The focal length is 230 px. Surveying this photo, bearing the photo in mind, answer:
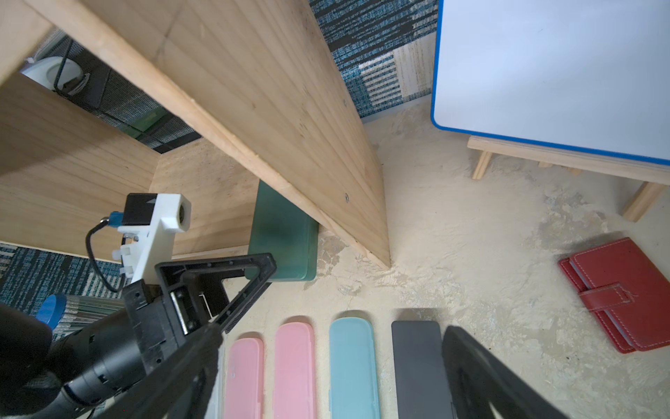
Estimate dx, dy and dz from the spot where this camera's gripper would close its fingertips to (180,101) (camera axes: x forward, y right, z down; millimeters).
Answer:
(1, -62, -91)

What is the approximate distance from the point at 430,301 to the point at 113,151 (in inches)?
22.35

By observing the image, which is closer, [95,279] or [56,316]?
[56,316]

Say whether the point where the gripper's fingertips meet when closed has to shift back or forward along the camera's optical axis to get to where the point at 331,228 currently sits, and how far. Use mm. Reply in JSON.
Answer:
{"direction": "forward", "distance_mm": 133}

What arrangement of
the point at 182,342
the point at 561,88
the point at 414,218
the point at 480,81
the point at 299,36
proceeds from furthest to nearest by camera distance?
the point at 414,218, the point at 480,81, the point at 561,88, the point at 299,36, the point at 182,342

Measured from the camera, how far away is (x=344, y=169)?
26.5 cm

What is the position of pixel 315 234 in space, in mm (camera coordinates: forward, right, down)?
(238, -16, 26)

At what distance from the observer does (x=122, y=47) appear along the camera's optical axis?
0.078m

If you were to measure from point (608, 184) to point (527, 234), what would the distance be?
119 millimetres

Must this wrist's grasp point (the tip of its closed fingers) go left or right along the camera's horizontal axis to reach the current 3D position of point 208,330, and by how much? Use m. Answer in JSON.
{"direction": "left", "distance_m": 0.047}

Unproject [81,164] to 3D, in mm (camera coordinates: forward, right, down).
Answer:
(354, -376, -60)

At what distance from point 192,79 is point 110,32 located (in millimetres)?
26

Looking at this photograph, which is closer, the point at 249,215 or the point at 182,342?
the point at 182,342

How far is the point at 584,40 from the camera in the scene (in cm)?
22.9

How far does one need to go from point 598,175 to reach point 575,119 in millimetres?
134

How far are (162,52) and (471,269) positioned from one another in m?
0.416

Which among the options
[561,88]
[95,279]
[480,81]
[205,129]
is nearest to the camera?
[205,129]

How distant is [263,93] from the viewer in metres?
0.140

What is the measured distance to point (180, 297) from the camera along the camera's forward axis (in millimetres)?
173

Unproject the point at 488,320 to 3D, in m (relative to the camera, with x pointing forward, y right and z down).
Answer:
(0.332, 0.222, 0.149)

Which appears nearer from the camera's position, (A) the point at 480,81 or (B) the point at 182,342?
(B) the point at 182,342

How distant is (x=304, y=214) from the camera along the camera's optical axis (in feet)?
0.777

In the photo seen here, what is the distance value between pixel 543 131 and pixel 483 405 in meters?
0.342

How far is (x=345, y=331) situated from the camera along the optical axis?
39.6 centimetres

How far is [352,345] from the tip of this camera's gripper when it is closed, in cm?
33.1

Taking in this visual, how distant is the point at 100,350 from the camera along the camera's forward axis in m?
0.178

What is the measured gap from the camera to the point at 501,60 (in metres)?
0.277
